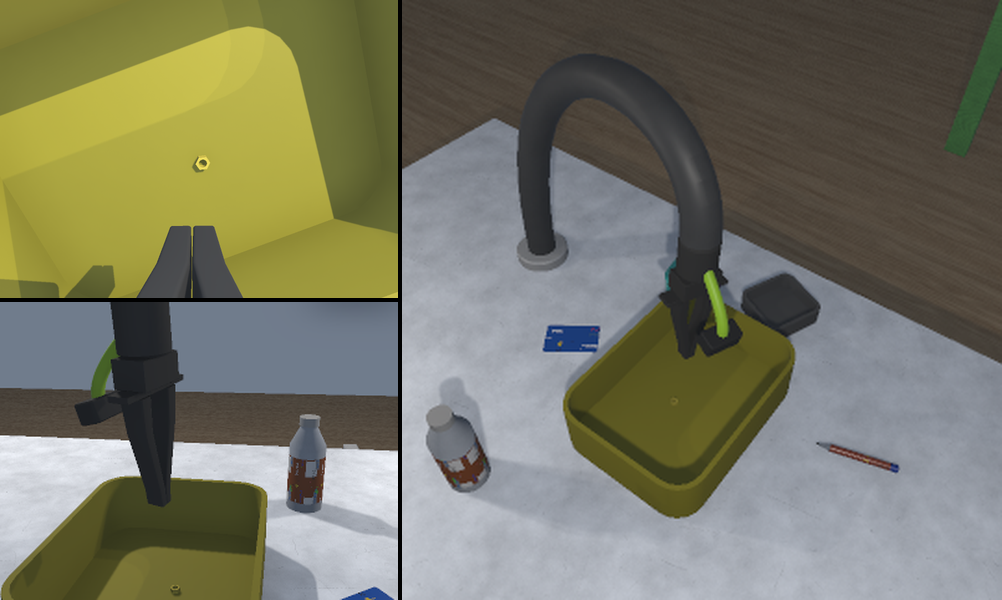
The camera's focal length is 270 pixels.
> Length of the straight line joining the nut seen at [202, 166] and the bin seen at [180, 98]?
About 0.054 meters
> the depth at the bin seen at [180, 98]?
About 0.194 meters
> What distance is there between the spot at [266, 249] and the spot at [41, 281]?
About 0.176 meters
> Depth reading at the nut seen at [202, 166]?
About 0.206 meters
> Give me the range from the camera to the spot at [41, 281].
About 0.199 meters
